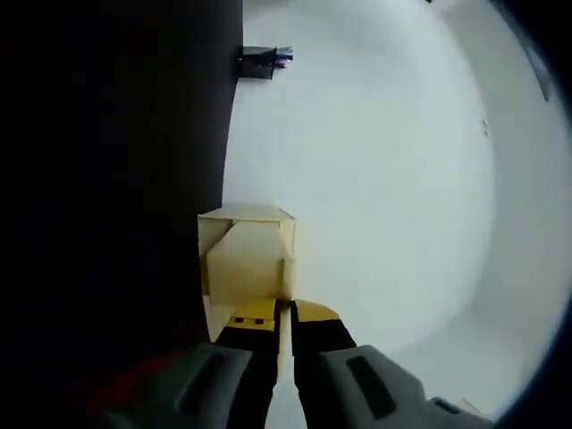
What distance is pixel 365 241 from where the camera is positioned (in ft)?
1.406

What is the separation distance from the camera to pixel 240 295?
109 millimetres

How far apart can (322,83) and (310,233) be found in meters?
0.359

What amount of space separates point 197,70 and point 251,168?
0.234 metres

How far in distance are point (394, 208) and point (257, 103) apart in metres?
0.417

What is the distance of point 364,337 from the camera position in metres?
0.463

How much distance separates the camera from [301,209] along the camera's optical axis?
15.42 inches

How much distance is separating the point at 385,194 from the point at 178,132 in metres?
0.449

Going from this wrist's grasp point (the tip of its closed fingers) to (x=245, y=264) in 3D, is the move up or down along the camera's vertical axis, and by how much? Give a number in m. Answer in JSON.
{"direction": "up", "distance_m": 0.020}

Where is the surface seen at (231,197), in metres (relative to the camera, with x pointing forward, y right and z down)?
(0.363, -0.115, -0.034)

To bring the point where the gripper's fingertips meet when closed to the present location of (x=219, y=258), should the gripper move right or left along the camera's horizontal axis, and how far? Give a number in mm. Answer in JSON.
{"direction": "left", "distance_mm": 40}

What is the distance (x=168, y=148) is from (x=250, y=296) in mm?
132

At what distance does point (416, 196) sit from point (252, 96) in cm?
49.9

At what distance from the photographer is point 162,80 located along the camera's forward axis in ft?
0.283

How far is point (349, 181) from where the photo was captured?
40.7 cm

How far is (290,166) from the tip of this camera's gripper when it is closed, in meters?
0.295

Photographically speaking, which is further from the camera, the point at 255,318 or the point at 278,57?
the point at 278,57

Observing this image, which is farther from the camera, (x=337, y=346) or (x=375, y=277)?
(x=375, y=277)

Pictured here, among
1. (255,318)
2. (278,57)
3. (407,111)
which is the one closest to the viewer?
(255,318)

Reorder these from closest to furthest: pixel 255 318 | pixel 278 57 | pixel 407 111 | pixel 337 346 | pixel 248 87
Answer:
pixel 337 346
pixel 255 318
pixel 278 57
pixel 248 87
pixel 407 111

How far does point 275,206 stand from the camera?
0.381 metres

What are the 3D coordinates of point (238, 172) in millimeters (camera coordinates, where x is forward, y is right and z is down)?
(362, -101, -84)

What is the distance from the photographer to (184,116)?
0.145 metres

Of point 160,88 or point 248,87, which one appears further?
point 248,87

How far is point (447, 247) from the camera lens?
507 millimetres

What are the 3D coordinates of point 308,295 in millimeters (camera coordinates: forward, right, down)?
(413, 46, 187)

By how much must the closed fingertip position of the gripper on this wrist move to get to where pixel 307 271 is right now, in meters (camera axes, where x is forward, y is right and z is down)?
(0.282, 0.044, 0.074)
